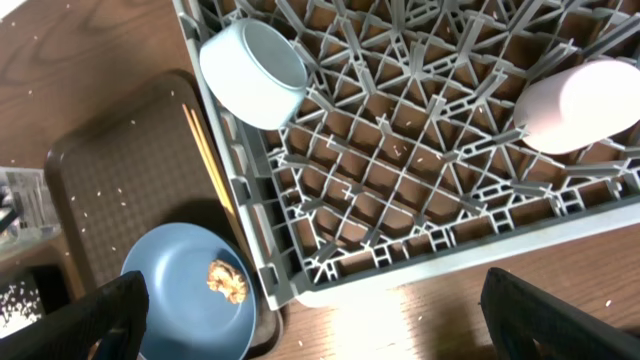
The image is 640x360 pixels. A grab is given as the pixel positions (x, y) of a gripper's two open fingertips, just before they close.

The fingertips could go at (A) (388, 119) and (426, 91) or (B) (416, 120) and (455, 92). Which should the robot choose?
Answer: B

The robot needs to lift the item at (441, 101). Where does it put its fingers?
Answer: [[420, 113], [452, 98]]

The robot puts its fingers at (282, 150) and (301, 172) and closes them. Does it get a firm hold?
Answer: Yes

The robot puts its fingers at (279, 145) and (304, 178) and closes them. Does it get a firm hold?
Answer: Yes

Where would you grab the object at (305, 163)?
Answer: [[282, 172], [304, 154]]

